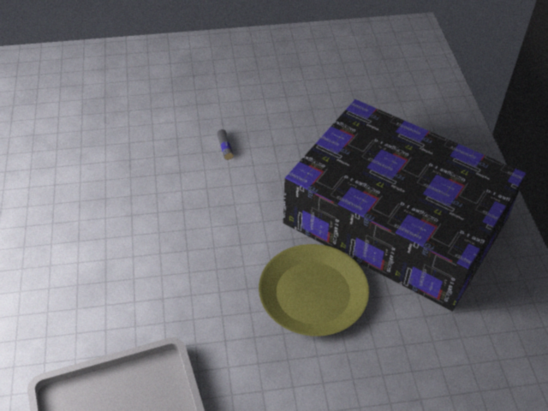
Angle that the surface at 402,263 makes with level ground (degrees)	90
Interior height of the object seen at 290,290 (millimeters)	9
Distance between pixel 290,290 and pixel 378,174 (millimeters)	181
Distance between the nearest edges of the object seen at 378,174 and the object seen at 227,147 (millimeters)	123
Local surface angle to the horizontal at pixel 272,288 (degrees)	23
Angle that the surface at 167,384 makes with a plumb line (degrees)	90
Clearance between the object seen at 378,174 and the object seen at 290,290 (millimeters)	5
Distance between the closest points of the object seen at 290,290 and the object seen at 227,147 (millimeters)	185
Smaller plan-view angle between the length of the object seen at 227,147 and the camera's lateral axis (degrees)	76
